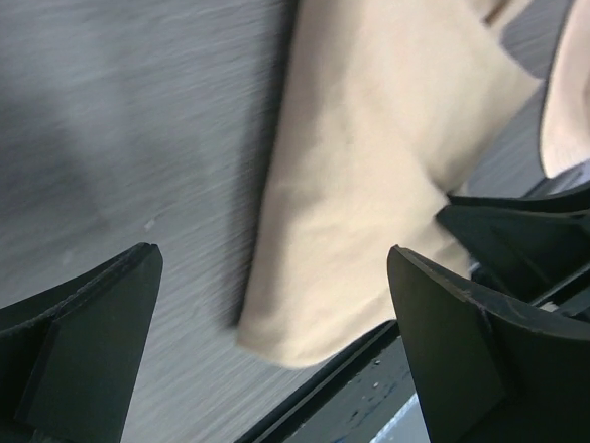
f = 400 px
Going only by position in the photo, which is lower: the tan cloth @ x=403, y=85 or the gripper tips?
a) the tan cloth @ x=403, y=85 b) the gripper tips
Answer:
b) the gripper tips
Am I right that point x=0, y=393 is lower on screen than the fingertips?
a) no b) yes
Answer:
b) yes
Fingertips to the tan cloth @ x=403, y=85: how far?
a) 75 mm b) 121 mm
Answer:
b) 121 mm
